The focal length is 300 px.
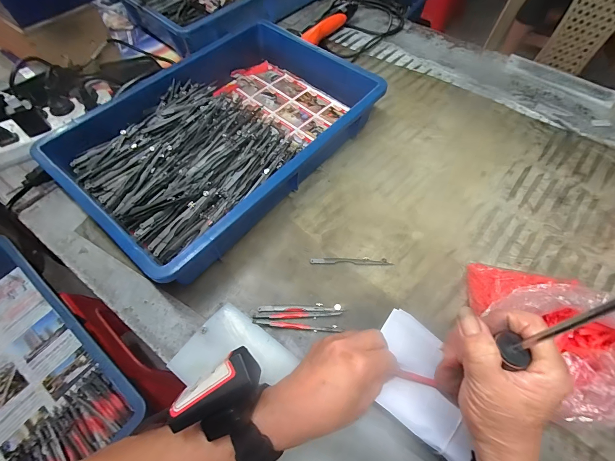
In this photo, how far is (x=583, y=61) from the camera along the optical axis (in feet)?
2.580

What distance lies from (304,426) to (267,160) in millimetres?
314

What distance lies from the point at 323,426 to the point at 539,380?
155 mm

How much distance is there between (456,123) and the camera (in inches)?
20.86

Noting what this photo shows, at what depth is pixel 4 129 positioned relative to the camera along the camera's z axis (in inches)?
17.72

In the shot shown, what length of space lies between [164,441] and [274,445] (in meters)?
0.088

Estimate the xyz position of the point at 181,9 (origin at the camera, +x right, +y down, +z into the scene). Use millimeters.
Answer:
(-252, -443, 611)

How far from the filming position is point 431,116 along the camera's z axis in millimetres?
544

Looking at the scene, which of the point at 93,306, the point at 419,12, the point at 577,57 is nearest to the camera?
the point at 93,306

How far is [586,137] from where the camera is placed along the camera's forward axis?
1.692 ft

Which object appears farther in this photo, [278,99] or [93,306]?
[93,306]

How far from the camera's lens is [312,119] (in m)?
0.531

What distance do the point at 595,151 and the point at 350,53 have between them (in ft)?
1.524

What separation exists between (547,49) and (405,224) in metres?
0.782

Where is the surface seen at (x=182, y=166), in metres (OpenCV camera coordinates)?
(-0.168, -0.086, 0.411)

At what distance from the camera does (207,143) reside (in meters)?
0.433

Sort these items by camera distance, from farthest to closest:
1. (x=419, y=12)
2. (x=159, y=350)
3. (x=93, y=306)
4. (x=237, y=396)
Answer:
(x=419, y=12) > (x=93, y=306) > (x=159, y=350) > (x=237, y=396)

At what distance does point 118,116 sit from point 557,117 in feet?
2.396

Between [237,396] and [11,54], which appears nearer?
[237,396]

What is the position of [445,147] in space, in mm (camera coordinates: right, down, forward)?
(229, -138, 508)

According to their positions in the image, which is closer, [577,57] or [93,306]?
[93,306]

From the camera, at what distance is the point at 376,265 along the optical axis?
15.91 inches

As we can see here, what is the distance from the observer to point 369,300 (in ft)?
1.258
